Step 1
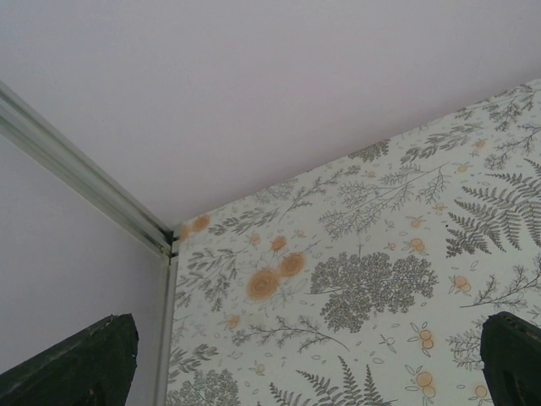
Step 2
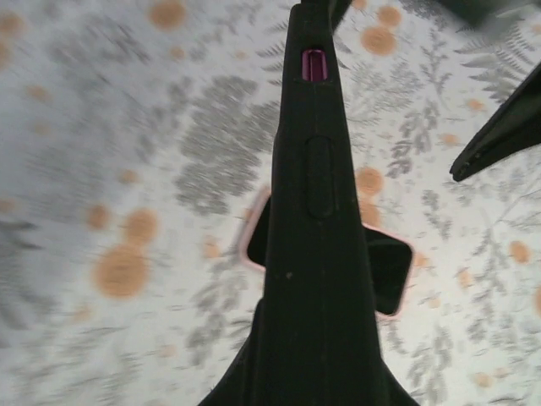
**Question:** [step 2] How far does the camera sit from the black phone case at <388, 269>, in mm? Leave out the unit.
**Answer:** 323

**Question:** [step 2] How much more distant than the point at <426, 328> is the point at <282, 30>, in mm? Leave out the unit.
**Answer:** 92

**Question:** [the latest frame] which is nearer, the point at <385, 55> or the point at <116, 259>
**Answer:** point at <116, 259>

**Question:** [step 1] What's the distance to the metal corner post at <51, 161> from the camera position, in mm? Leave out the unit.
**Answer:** 443

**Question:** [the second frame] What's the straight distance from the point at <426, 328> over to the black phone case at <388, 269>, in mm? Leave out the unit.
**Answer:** 63

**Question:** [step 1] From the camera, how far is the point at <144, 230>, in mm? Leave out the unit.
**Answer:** 545

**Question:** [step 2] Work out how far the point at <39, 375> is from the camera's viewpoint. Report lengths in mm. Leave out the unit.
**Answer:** 302

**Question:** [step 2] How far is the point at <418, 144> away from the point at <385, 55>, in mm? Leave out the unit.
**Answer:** 114

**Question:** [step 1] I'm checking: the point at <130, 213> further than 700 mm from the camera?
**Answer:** No.

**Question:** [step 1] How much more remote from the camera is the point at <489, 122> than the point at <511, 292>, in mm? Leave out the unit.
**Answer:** 121

